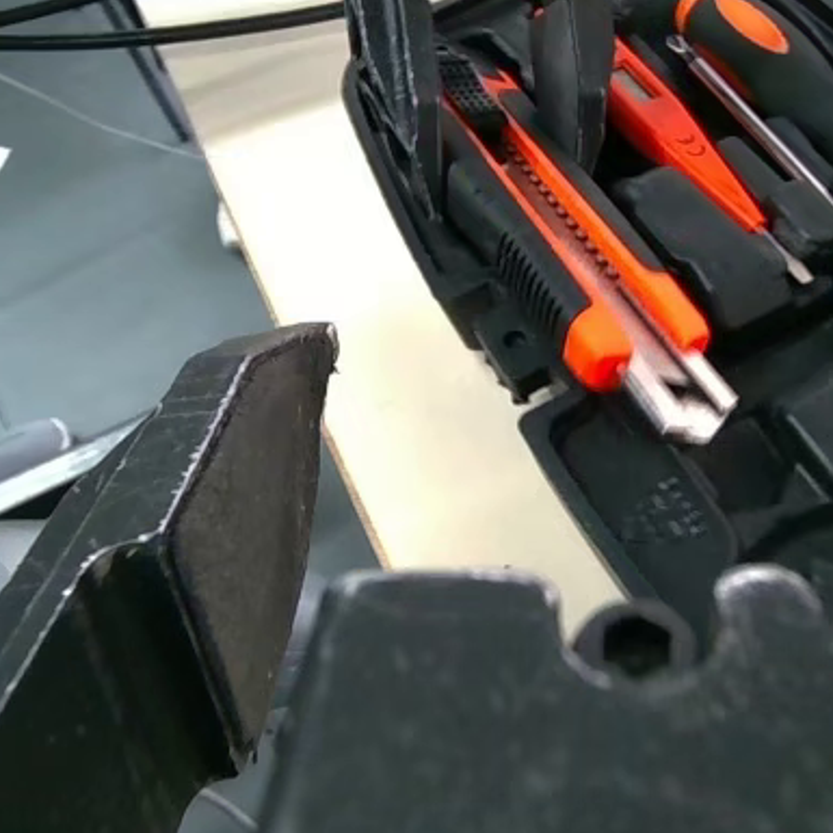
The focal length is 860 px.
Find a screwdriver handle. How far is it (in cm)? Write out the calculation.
Position in the image: (784, 76)
Edges: (756, 104), (814, 43)
Apparent size = sqrt((814 - 756)**2 + (104 - 43)**2) = 84 px
Real size ~ 2.4 cm
Distance = focal length * real size / apparent size = 860 * 2.4 / 84 = 24.6 cm
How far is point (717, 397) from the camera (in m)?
0.18
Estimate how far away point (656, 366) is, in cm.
18.0
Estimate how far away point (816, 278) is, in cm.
21.1
